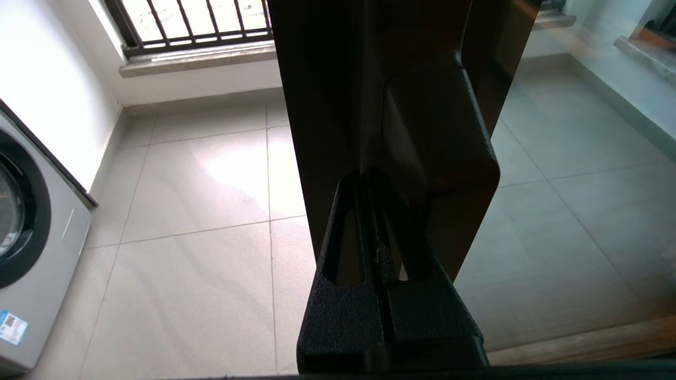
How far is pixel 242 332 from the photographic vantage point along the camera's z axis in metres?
1.17

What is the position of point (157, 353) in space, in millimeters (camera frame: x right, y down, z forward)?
(-618, 555, 1139)

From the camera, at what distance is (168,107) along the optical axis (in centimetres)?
208.7

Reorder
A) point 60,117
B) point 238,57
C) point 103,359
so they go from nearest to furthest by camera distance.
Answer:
point 103,359
point 60,117
point 238,57

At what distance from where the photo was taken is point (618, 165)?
1.57 meters

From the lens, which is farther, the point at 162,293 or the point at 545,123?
the point at 545,123

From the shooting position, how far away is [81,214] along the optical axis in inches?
57.63

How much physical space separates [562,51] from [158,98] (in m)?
2.59

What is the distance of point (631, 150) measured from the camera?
1.62m

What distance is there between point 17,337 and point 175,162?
0.97 m

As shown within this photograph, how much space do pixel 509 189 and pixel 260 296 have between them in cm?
114.2

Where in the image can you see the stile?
(327, 106)

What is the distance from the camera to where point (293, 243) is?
139.8cm

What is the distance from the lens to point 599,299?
1.21 meters

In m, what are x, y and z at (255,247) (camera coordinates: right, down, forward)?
(-0.346, 0.236, 1.400)

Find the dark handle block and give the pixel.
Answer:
(443,138)

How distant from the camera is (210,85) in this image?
6.693ft

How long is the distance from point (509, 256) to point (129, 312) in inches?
56.98

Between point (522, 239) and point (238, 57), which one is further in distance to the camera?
point (238, 57)
